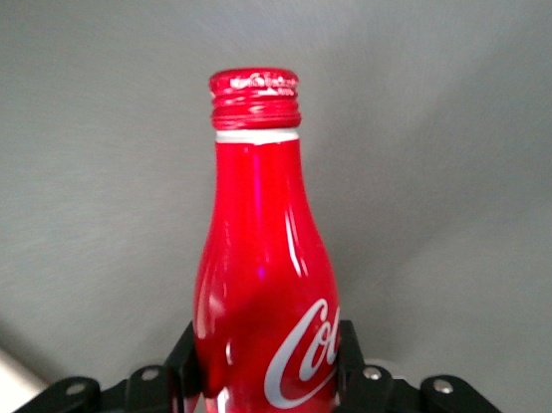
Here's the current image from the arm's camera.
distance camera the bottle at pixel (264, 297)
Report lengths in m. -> 0.112 meters
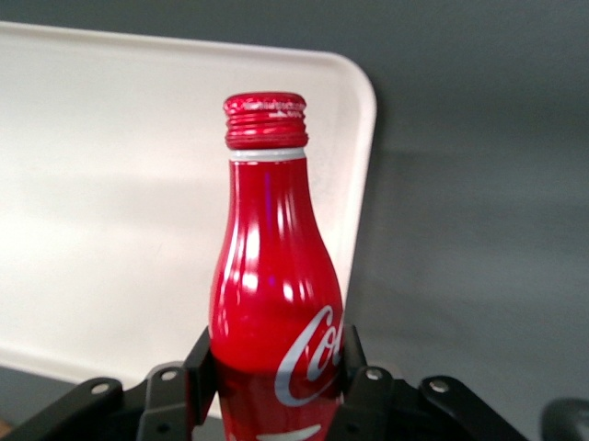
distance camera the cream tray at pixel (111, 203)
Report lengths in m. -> 0.263 meters
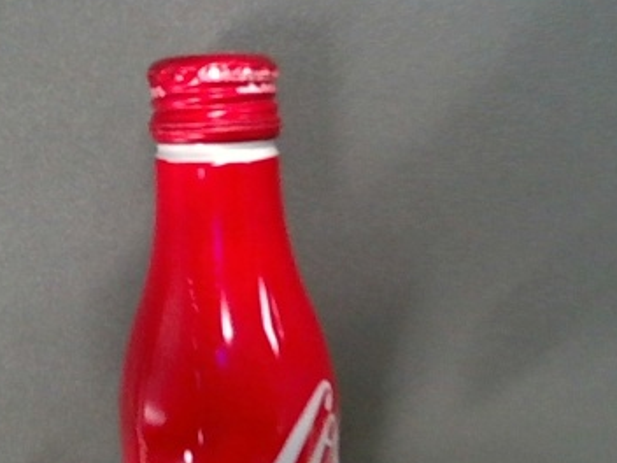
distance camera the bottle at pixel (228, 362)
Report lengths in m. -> 0.127 meters
